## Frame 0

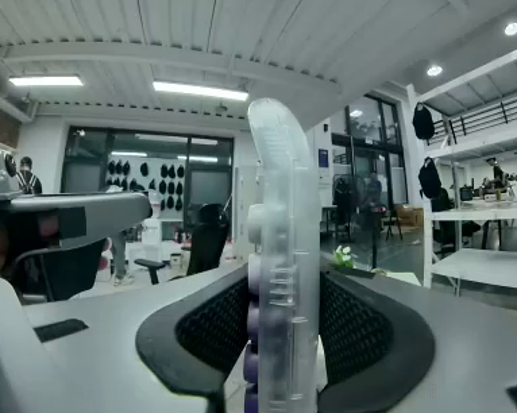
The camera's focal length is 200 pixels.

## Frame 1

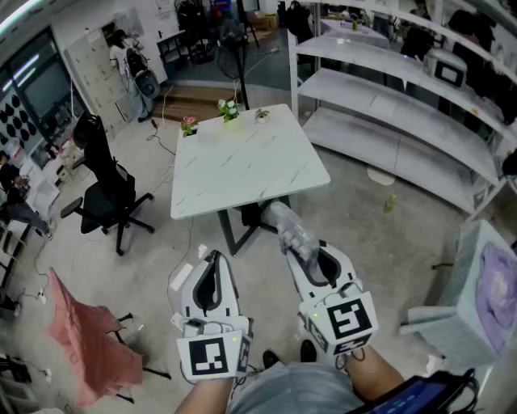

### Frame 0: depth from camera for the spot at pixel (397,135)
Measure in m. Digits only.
5.84

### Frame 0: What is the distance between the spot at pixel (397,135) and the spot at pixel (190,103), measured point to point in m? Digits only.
6.68

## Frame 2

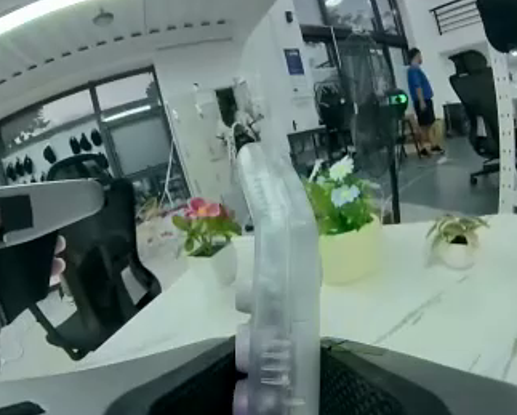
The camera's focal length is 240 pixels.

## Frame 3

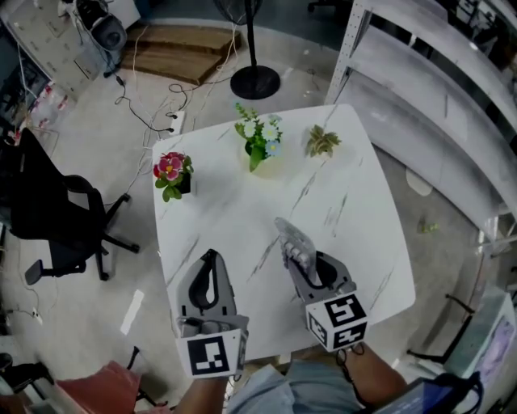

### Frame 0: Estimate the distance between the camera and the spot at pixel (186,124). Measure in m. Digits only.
3.76

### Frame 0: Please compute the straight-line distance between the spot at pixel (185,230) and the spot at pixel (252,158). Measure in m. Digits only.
1.97

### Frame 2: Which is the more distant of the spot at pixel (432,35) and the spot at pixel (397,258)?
spot at pixel (432,35)

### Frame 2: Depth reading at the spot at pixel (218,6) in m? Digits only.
2.65

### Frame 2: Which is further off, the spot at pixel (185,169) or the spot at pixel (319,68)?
spot at pixel (319,68)

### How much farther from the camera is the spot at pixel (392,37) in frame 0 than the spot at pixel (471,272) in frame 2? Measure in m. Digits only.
1.15

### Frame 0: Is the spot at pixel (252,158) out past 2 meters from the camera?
Yes

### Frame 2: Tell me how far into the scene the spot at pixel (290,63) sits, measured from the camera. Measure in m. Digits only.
3.66

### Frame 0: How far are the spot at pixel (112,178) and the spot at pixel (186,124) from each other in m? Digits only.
1.83

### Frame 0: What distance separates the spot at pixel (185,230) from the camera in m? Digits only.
4.04

